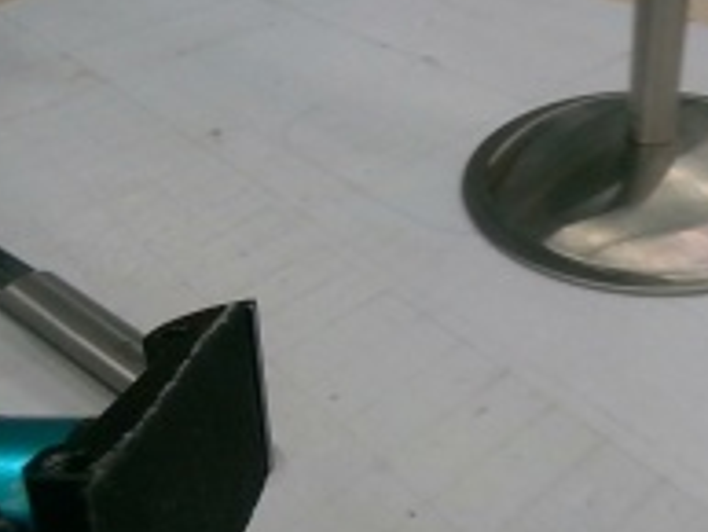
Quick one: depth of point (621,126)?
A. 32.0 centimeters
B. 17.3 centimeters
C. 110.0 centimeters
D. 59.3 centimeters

A.

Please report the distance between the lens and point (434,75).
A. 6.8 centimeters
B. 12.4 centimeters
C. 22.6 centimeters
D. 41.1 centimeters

D.

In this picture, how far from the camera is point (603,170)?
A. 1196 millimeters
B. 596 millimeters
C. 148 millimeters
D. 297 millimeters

D.

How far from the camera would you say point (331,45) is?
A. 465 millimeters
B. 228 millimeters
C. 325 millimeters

A.

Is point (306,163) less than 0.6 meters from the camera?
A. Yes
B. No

A.

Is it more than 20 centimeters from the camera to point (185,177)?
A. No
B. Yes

B.

